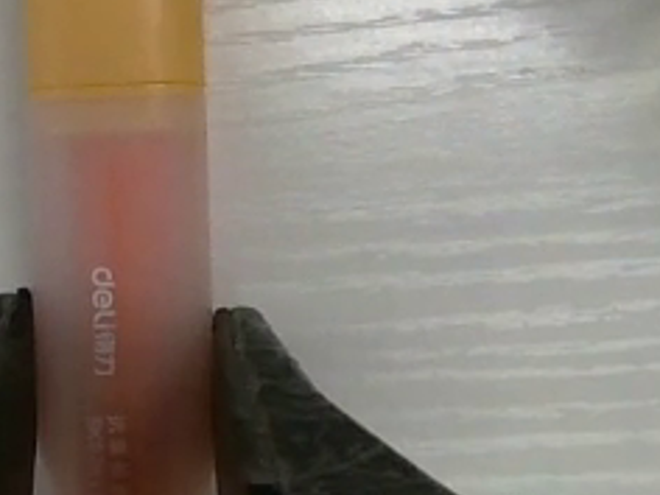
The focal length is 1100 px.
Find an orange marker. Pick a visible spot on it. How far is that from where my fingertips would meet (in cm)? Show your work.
Where the fingertips would meet: at (126, 326), depth ≈ 14.9 cm
Orange marker: at (110, 79), depth ≈ 13.8 cm
Forward = object depth - fingertip depth = 13.8 - 14.9 = -1.1 cm
Right of the fingertips ≈ -0.2 cm
Down from the fingertips ≈ -3.2 cm
Total distance = √(forward² + right² + down²) = √((-1.1)² + (-0.2)² + (-3.2)²) = 3.4 cm
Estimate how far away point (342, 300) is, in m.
0.149
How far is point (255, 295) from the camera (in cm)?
15.0
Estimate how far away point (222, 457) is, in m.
0.121
